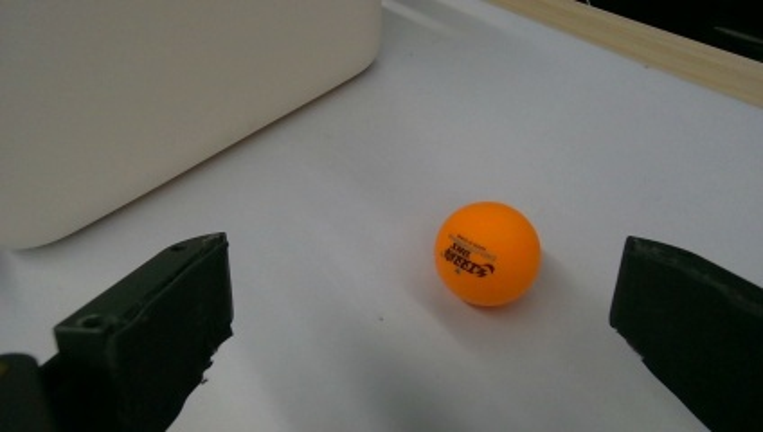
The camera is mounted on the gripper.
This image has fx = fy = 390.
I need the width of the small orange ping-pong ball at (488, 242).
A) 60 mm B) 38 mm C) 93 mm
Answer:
B
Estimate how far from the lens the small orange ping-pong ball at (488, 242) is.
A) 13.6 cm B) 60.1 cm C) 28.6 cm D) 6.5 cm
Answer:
A
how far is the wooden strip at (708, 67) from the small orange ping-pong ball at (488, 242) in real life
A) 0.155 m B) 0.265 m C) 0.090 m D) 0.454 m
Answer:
B
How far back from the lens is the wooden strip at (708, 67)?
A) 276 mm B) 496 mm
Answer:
A
